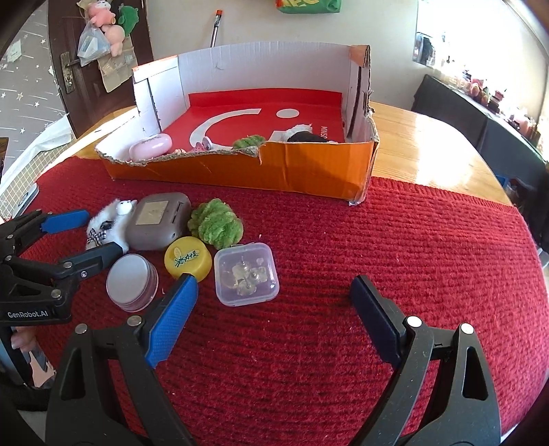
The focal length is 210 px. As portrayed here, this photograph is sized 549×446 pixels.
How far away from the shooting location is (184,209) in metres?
0.133

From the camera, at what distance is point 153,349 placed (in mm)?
55

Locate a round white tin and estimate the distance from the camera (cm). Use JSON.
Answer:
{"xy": [132, 283], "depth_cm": 9.5}

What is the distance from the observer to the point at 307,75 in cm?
24.9

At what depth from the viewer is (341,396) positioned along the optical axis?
74mm

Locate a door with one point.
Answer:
(83,85)

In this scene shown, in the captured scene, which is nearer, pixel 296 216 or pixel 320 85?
pixel 296 216

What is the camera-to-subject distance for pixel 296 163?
0.416 ft

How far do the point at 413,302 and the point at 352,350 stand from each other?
0.163ft

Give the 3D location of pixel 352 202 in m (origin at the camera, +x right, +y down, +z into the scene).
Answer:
(0.061, -0.014, 0.153)

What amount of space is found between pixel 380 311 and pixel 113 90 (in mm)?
1643

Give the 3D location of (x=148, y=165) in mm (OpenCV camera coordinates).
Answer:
(-95, -42, 137)

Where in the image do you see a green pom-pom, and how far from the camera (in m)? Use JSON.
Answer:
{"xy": [218, 223], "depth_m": 0.120}

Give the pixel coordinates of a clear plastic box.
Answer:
(245, 273)

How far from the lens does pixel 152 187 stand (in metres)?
0.170

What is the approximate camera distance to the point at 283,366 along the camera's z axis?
0.285ft

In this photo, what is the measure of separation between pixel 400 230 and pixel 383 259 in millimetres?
33

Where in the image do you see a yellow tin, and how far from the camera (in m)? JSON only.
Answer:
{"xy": [187, 257], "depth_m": 0.110}

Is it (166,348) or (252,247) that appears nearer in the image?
(166,348)

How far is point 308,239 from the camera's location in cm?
13.6

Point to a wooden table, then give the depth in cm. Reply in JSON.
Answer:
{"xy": [429, 148], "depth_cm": 23.4}

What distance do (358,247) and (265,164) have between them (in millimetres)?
81
